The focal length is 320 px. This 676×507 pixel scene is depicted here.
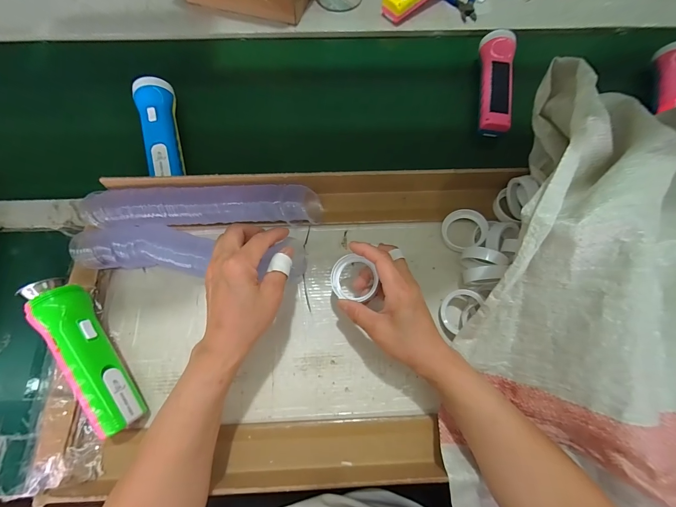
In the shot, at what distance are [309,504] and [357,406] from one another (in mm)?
102

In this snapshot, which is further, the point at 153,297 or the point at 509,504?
the point at 153,297

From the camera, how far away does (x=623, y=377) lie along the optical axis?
0.245 metres

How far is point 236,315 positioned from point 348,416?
0.182 metres

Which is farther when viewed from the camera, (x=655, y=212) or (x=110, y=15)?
(x=110, y=15)

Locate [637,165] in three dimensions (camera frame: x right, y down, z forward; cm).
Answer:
(23.3, -6.9, 24.8)

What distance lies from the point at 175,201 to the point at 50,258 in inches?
7.49

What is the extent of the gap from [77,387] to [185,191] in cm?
23.1

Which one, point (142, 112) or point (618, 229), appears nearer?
point (618, 229)

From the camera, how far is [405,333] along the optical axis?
293 mm

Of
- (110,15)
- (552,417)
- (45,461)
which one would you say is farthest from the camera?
(110,15)

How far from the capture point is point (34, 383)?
36.1 cm

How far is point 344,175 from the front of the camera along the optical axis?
0.399 meters

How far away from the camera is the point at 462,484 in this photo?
0.997 feet

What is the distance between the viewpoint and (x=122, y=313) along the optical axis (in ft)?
1.268

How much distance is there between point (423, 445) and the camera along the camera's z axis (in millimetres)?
348

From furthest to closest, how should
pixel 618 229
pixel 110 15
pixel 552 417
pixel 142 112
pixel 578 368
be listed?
pixel 110 15 > pixel 142 112 > pixel 552 417 > pixel 578 368 > pixel 618 229

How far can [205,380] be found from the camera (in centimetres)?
26.4

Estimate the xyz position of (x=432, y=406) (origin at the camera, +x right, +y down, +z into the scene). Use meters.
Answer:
(0.105, 0.170, 0.355)

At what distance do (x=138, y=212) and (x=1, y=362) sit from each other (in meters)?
0.230

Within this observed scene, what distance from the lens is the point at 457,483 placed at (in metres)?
0.303

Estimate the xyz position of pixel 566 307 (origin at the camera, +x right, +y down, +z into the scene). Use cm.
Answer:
(19.6, 4.6, 27.4)

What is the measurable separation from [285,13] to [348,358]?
573mm
